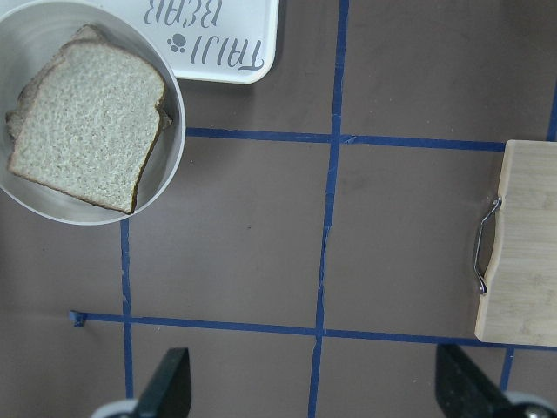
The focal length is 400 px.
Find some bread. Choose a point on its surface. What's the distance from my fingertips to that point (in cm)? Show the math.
Where the fingertips would meet: pixel (310, 354), depth ~ 16.0 cm
Bread: pixel (85, 124), depth ~ 30.6 cm
Ahead = object depth - fingertip depth = 30.6 - 16.0 = 14.6 cm
Right of the fingertips ~ -15.9 cm
Down from the fingertips ~ -12.2 cm
Straight-line distance = sqrt(ahead**2 + right**2 + down**2) = sqrt(14.6**2 + (-15.9)**2 + (-12.2)**2) = 24.8 cm
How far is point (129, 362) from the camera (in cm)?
52.6
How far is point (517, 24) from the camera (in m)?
0.420
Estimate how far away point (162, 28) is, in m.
0.436
